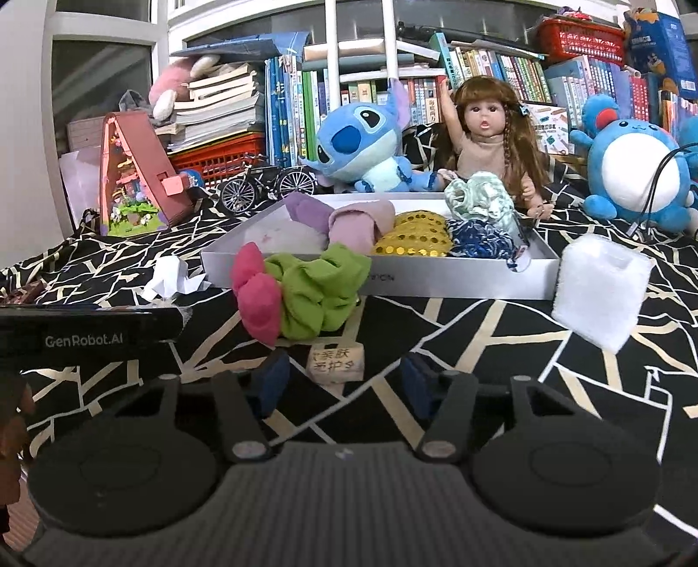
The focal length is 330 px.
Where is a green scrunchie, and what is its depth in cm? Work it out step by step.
Location: (318, 290)
Edge pixels: (282, 299), (366, 278)
Span in the image = √((366 - 282)² + (299 - 278)²) = 87 px
Real span ≈ 5.2 cm
Depth = focal length · real span / span in the image = 330 · 5.2 / 87 = 19.7 cm
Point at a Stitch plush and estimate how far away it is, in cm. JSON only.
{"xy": [360, 136], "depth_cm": 46.3}
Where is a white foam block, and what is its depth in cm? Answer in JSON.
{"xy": [602, 280], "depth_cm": 15.9}
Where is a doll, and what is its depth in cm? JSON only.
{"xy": [490, 136], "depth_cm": 44.4}
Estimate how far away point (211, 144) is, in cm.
57.4
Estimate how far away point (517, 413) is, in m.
0.07
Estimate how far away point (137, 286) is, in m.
0.30
